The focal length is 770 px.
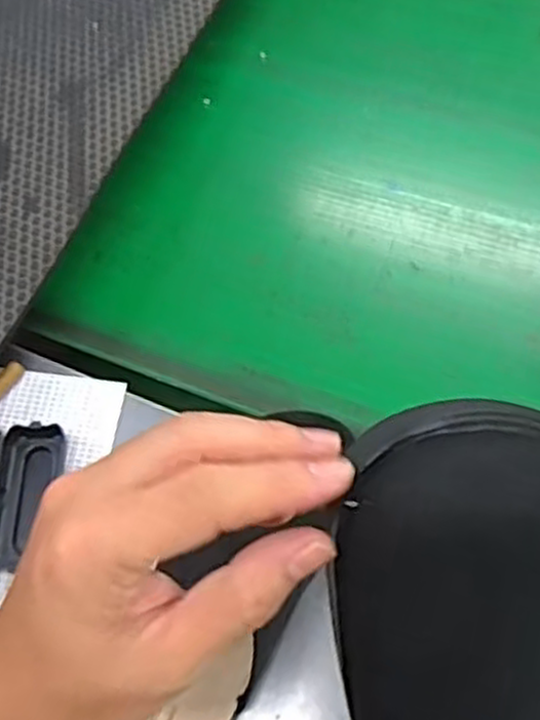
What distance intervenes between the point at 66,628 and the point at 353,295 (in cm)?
54.1

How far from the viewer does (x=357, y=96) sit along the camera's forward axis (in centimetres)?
82.2

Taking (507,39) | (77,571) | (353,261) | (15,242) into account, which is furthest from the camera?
(507,39)

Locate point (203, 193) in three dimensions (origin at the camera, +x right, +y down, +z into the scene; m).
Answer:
(-0.069, -0.176, 0.791)

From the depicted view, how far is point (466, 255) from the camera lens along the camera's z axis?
726 mm

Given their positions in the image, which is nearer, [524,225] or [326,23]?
[524,225]

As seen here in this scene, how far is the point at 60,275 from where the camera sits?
0.753 m

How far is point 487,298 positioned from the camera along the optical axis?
2.324ft

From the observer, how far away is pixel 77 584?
22.4 cm

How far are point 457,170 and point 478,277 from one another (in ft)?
0.422

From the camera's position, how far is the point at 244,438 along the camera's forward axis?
0.808 feet

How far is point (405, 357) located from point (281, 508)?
1.625 ft

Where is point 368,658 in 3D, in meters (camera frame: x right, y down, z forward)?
(0.029, 0.088, 0.247)

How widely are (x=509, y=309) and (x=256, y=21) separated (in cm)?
45.8

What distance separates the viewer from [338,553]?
250 mm

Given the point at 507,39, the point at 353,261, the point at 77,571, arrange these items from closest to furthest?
the point at 77,571
the point at 353,261
the point at 507,39

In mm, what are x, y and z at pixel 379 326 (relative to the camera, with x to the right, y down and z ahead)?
(102, -33, 721)

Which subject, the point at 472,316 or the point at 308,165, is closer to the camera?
the point at 472,316

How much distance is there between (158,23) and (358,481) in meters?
0.677

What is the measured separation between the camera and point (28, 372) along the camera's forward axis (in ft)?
2.244

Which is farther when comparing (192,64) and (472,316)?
(192,64)

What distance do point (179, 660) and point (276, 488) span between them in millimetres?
58

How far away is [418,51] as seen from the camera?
33.09 inches
